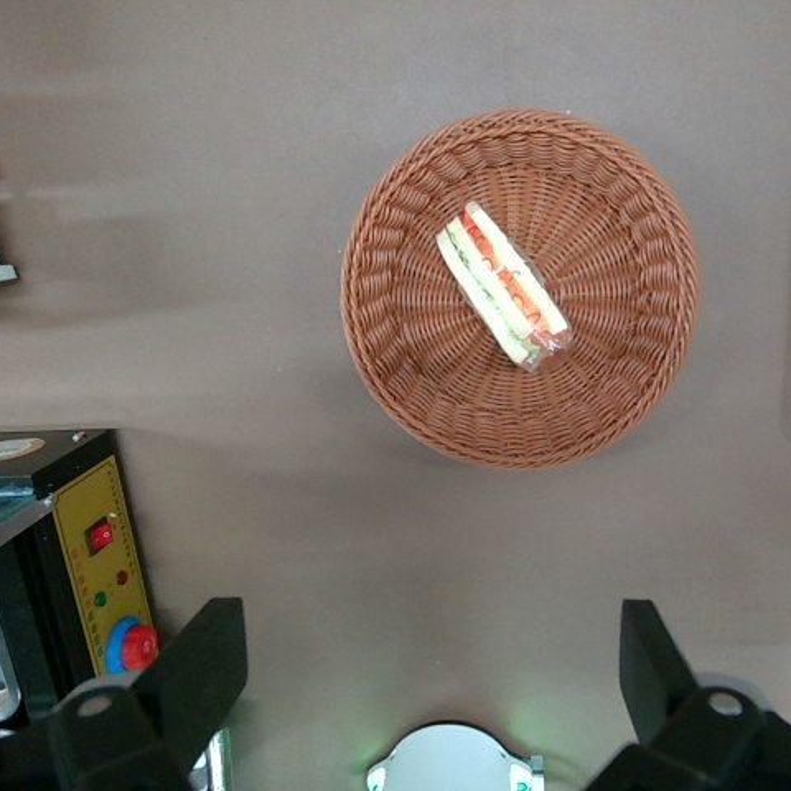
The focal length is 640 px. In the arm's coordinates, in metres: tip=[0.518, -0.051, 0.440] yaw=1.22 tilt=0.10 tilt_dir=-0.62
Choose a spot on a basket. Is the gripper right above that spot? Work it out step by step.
Basket: at (399, 363)
Going straight down, the gripper lands at: (481, 339)
Gap right in the image: about -0.073 m
Gap up in the image: about -0.019 m
Image right, in the arm's axes = (cos(yaw), sin(yaw)) = (cos(1.22), sin(1.22)) = (0.344, 0.939)
Image up, in the arm's axes = (-sin(yaw), cos(yaw)) = (-0.939, 0.344)
Move = gap right * image right + gap up * image up = -0.073 * (0.344, 0.939) + (-0.019) * (-0.939, 0.344) = (-0.007, -0.075) m
Goal = tip + move = (0.518, -0.051) + (-0.007, -0.075) = (0.511, -0.126) m
Distance to move = sqrt((-0.007)^2 + (-0.075)^2) = 0.075 m
Lined up (within 0.02 m)? 0.075 >= 0.02, so no
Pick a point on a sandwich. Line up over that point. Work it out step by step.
Sandwich: at (503, 287)
Going straight down, the gripper lands at: (481, 339)
Gap right in the image: about 0.019 m
Gap up in the image: about 0.053 m
Image right, in the arm's axes = (cos(yaw), sin(yaw)) = (cos(1.22), sin(1.22)) = (0.344, 0.939)
Image up, in the arm's axes = (-sin(yaw), cos(yaw)) = (-0.939, 0.344)
Move = gap right * image right + gap up * image up = 0.019 * (0.344, 0.939) + 0.053 * (-0.939, 0.344) = (-0.043, 0.036) m
Goal = tip + move = (0.518, -0.051) + (-0.043, 0.036) = (0.475, -0.015) m
Distance to move = sqrt((-0.043)^2 + 0.036^2) = 0.056 m
Lined up before the move (within 0.02 m)? 0.056 >= 0.02, so no
